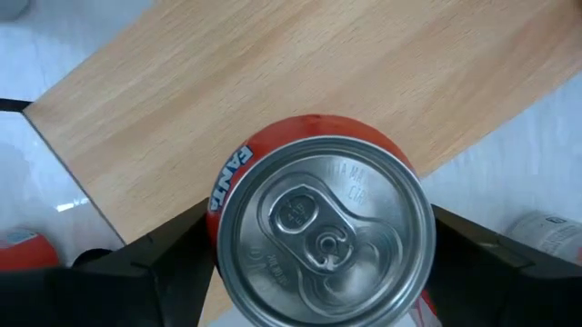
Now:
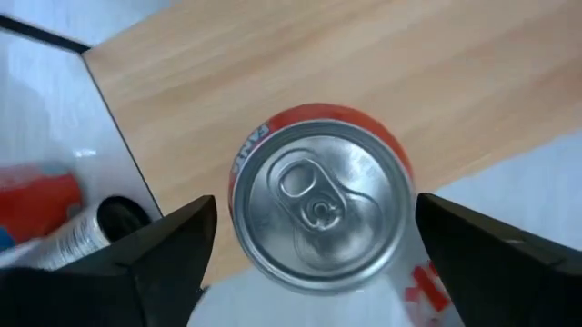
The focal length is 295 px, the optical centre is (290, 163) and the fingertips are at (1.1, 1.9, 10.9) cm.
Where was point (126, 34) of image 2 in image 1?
[63, 83]
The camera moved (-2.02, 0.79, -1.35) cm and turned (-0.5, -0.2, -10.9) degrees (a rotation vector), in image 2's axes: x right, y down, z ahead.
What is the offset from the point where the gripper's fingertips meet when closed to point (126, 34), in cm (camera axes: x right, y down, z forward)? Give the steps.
Match in image 1: (63, 83)
Lens distortion: small
With the camera's turn undone = (63, 83) rotated by (0.5, 0.2, 10.9) degrees = (83, 39)
Parallax in x = 83 − 126 = -43 px
Pixels from centre = 83 − 290 = -207 px
Depth = (focal length × move right − pixels from centre × move ahead) ÷ parallax = (295 × (-2.02) − (-207) × (-1.35)) ÷ (-43) = (-595.9 − 279.45) ÷ (-43) = -875.35 ÷ (-43) = 20.4 cm
Right of the camera ≈ -11.5 cm
Down from the camera ≈ -9.0 cm
Offset = (right, down, depth) − fingertips = (-11.5, -9.0, 20.4) − (1.1, 1.9, 10.9) = (-12.6, -10.9, 9.5) cm
If I closed now, would that point be between the fingertips? no
